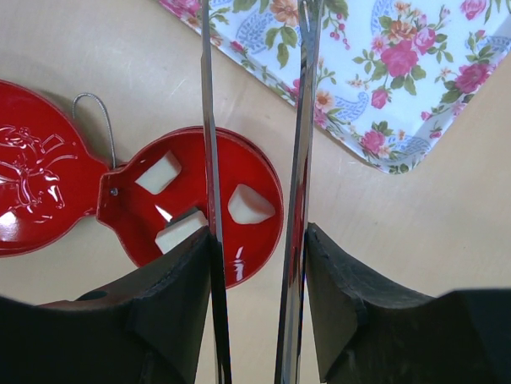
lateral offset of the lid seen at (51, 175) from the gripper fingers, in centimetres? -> 13.9cm left.
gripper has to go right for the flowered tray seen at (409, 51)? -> Yes.
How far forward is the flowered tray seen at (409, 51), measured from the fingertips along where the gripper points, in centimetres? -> 14.2cm.
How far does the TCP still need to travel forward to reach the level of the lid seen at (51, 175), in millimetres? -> 65mm.
